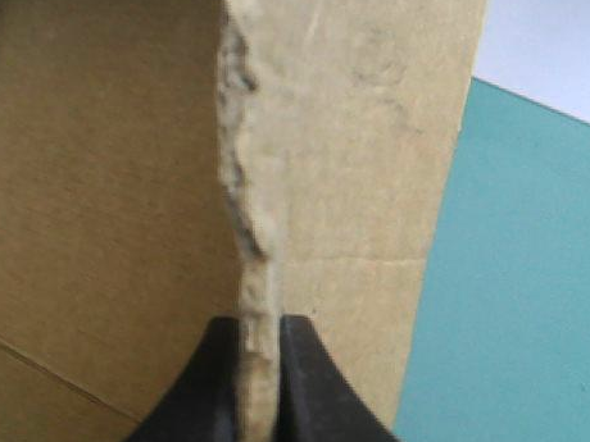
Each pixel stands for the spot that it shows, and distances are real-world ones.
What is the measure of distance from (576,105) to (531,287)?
0.19m

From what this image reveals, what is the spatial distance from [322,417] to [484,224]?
420 millimetres

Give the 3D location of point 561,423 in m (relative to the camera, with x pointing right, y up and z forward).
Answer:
(0.167, -0.128, 0.422)

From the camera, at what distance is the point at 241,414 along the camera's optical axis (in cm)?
9.0

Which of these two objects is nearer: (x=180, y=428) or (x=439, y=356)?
(x=180, y=428)

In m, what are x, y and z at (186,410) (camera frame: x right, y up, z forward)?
(-0.015, -0.026, 0.086)

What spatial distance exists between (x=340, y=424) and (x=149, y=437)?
0.03 metres

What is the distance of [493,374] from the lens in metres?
0.43

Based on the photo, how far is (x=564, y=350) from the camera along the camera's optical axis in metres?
0.44

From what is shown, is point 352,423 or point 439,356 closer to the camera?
point 352,423

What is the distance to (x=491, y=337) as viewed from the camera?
445 millimetres

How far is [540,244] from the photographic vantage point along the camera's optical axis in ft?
1.56

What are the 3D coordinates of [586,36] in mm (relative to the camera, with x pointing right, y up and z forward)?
(265, 169, 597)

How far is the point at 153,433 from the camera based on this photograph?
3.13 inches

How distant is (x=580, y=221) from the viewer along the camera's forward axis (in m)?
0.49

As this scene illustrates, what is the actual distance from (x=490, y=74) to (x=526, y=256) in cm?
18.6

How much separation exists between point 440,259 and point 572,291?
9.0 centimetres

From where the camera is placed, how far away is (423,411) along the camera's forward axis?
42.3 cm

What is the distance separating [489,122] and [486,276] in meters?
0.14

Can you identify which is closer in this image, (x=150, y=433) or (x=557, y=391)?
(x=150, y=433)

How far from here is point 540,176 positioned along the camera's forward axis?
50.4 centimetres
